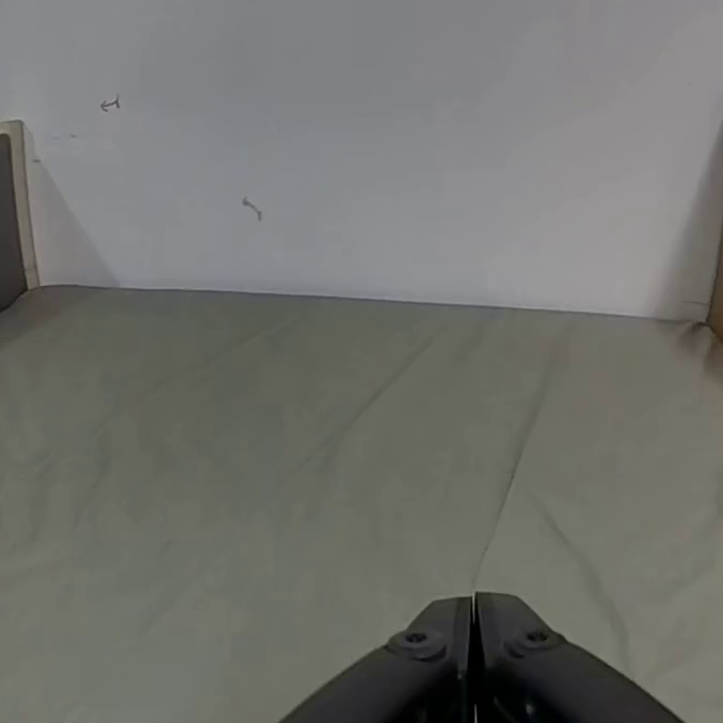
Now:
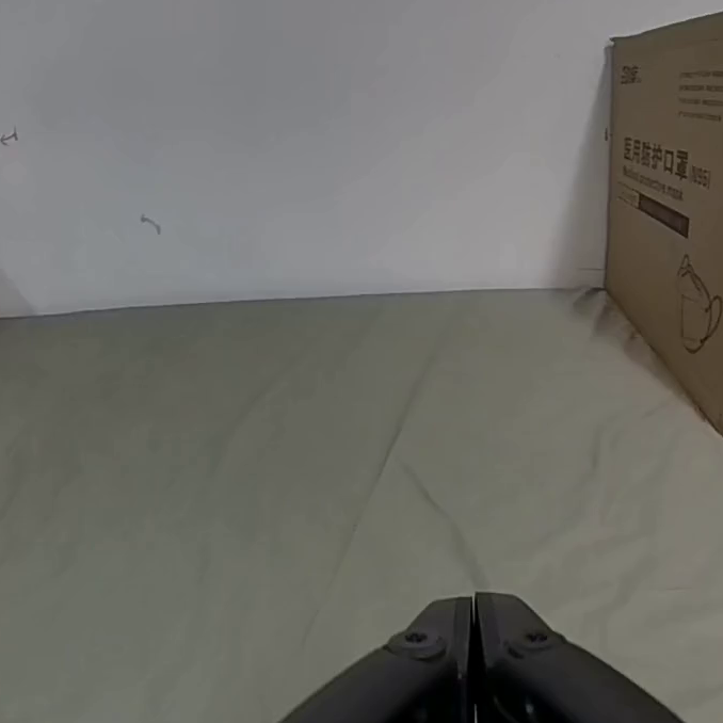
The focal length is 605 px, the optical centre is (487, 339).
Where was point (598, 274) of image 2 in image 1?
[704, 309]
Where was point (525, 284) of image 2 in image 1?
[629, 312]
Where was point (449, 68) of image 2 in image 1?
[577, 85]
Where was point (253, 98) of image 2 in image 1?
[373, 92]
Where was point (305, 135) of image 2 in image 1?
[424, 137]
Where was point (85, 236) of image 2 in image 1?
[181, 213]
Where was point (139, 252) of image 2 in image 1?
[236, 236]
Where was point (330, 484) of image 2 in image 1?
[452, 506]
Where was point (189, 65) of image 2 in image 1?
[309, 51]
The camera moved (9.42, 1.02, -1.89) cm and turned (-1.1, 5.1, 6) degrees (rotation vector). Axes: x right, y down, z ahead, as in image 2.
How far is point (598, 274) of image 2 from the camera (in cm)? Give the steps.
Same point in image 1: (704, 309)
Lens distortion: too large to triangulate
Depth ≈ 125.1 cm
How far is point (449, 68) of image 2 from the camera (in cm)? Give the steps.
Same point in image 1: (577, 85)
Lens distortion: too large to triangulate
Depth ≈ 106.5 cm
